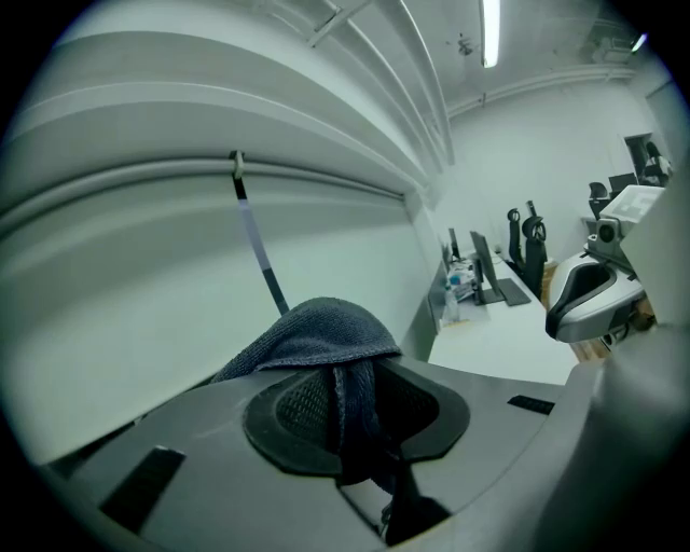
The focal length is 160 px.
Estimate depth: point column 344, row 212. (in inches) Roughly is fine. The camera is 34 in from point column 344, row 212.
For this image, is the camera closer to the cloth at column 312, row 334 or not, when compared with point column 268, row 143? yes
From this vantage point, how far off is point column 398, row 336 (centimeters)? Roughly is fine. Approximately 101 cm.
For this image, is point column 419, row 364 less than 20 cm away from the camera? yes
